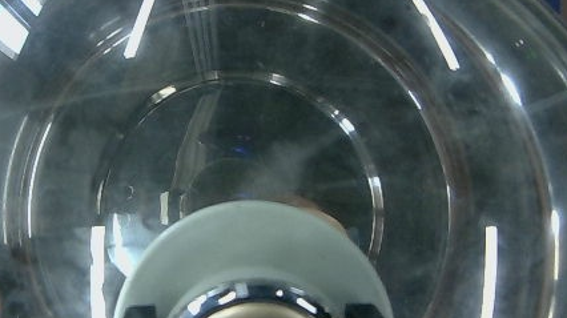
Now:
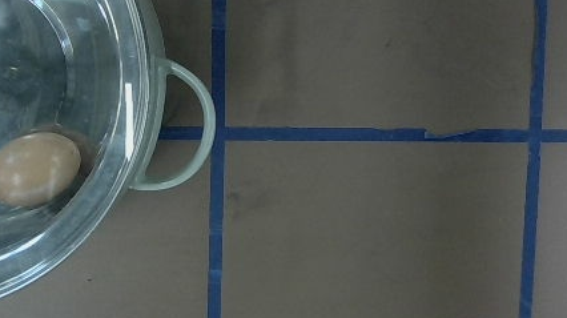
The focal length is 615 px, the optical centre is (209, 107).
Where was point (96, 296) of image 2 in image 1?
out of view
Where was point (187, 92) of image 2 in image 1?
hidden
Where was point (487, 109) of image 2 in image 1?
out of view
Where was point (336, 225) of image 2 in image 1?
out of view
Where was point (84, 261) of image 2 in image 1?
out of view
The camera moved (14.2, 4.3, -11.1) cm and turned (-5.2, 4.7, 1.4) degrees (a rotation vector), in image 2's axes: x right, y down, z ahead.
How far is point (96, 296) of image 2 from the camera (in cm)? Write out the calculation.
Same point in image 1: out of view, so can't triangulate
Depth by eye ≈ 45.1 cm
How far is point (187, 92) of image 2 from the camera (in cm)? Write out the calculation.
Same point in image 1: hidden, so can't triangulate
Depth by eye ≈ 44.2 cm
